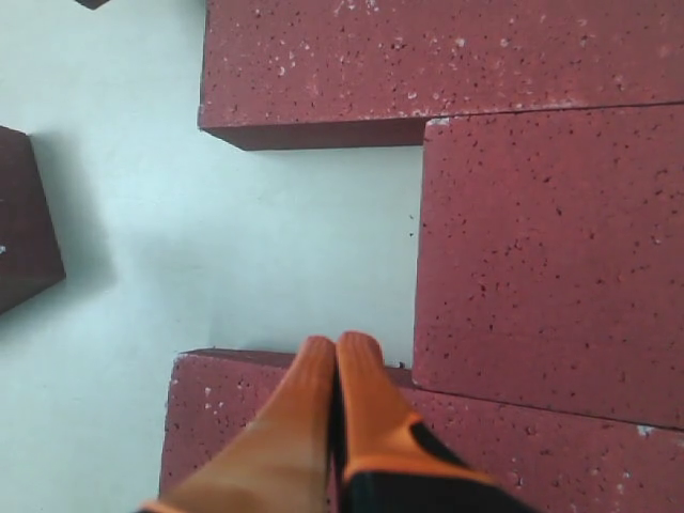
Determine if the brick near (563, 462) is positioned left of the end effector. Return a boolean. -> false
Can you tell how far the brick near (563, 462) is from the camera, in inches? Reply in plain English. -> It's 8 inches away.
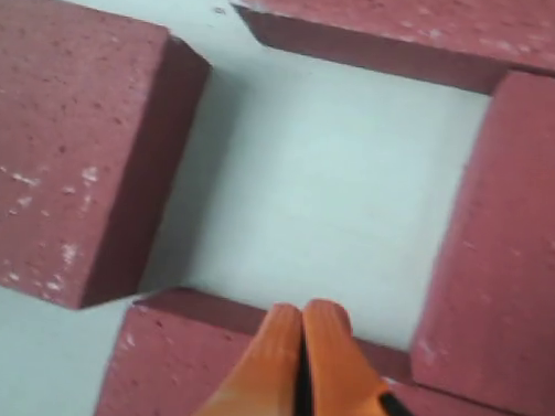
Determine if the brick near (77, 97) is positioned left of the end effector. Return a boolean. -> true
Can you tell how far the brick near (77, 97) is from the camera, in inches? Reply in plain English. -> It's 9 inches away.
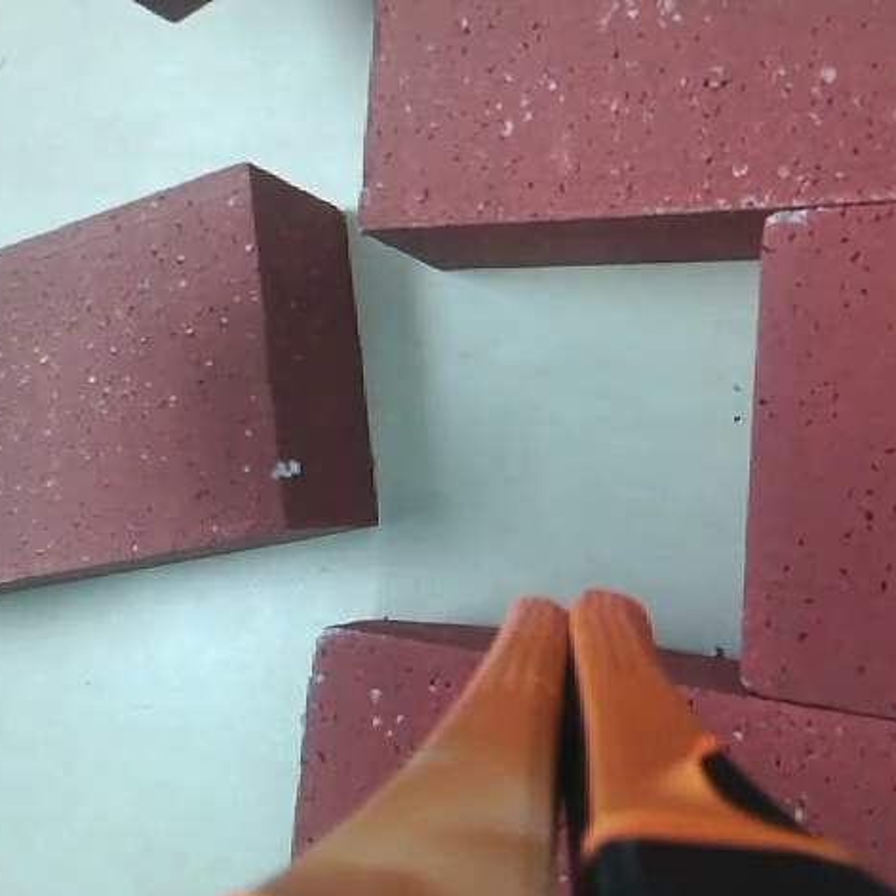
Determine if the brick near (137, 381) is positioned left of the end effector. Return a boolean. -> true
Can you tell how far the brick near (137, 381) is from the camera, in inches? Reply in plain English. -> It's 11 inches away.
